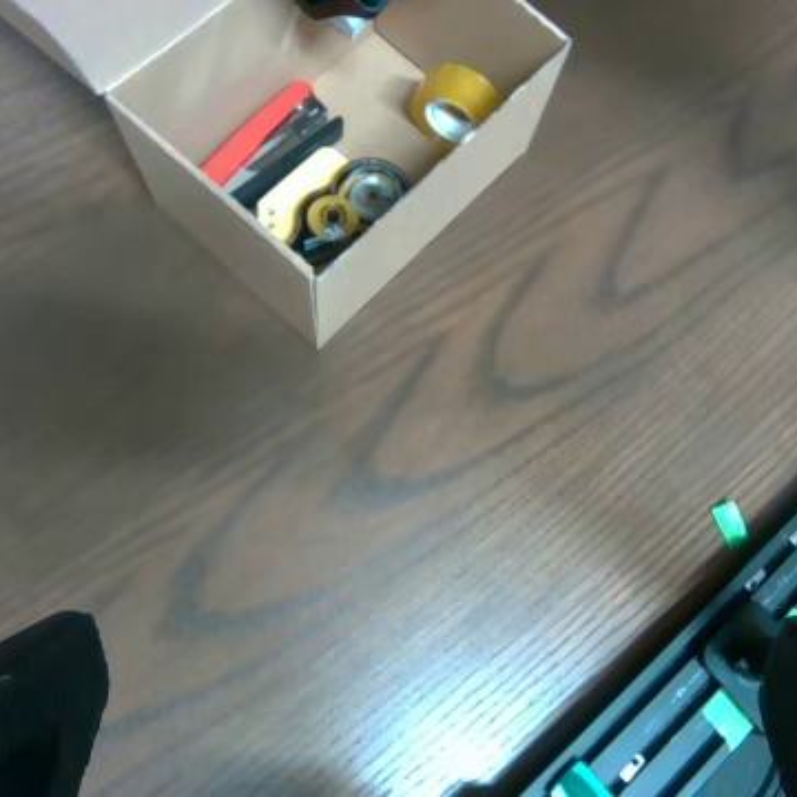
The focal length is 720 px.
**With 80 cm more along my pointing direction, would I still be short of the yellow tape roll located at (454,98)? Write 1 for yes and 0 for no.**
0

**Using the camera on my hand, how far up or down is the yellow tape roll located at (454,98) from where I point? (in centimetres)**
Up: 4.6 cm

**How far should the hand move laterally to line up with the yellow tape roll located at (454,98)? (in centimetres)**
Right: 1.5 cm

